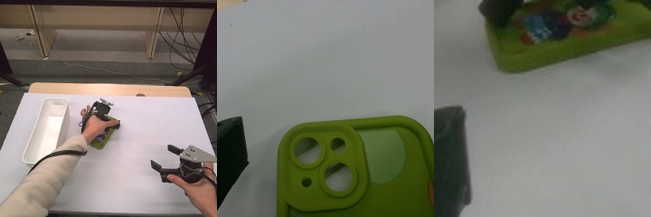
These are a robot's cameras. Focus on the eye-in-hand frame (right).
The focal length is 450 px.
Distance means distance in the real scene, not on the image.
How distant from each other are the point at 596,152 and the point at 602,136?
13 millimetres

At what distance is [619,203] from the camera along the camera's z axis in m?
0.220

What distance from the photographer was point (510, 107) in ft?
0.946

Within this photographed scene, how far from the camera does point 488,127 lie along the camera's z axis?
27.8 centimetres

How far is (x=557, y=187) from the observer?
0.235 m

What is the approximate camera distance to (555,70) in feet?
1.018

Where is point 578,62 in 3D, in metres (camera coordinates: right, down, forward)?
(0.026, -0.032, 0.313)

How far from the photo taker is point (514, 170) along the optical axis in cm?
24.8

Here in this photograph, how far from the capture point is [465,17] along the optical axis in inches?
15.09

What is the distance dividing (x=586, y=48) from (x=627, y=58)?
0.030 metres

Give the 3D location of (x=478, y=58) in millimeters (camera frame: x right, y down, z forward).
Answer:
(-45, -37, 336)

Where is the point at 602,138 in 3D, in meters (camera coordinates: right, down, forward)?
(0.035, 0.017, 0.255)

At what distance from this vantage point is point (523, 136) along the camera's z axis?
0.878 feet

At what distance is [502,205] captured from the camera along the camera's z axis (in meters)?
0.233
